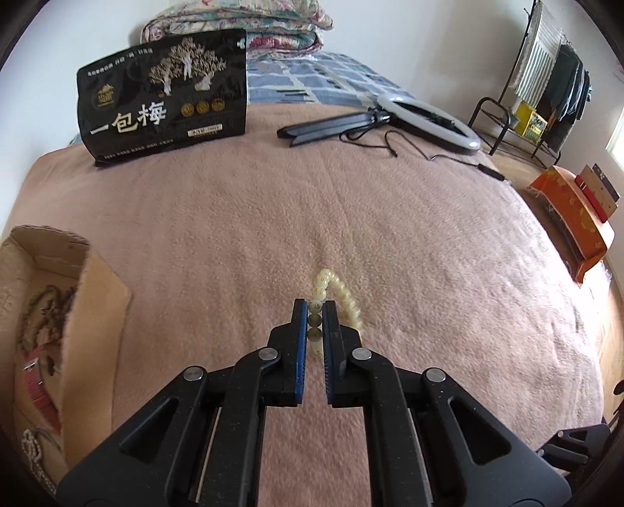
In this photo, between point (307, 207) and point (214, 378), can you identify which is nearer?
point (214, 378)

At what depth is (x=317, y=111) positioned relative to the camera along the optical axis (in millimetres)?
364

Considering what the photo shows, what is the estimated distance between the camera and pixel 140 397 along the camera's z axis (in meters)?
0.104

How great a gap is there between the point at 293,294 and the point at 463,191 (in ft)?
0.937

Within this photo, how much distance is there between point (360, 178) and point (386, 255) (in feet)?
0.352

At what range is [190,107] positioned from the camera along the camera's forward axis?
234 millimetres

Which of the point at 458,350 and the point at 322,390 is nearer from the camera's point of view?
the point at 322,390

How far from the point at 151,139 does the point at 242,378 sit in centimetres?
30.8

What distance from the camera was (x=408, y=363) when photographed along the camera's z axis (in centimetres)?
14.7

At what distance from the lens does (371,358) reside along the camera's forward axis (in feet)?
0.254

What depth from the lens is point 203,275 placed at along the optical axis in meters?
0.168

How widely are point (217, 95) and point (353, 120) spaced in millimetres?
199

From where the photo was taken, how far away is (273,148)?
11.07 inches

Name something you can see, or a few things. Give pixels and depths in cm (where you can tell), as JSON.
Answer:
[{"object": "folded black stand", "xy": [334, 125], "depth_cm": 31.0}, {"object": "pale yellow bead bracelet", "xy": [343, 295]}, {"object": "orange box", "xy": [576, 223]}, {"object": "red watch strap", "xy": [37, 387]}, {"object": "black snack bag", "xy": [164, 93], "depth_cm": 20.9}, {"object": "open cardboard box", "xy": [97, 280]}]

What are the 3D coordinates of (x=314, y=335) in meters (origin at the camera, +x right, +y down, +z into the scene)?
(0.001, 0.045, 0.114)

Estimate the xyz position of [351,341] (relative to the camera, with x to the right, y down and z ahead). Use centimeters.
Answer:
(1.6, 3.9, 9.1)

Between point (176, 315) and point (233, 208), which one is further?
point (233, 208)

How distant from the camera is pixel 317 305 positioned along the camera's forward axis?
12.3 centimetres
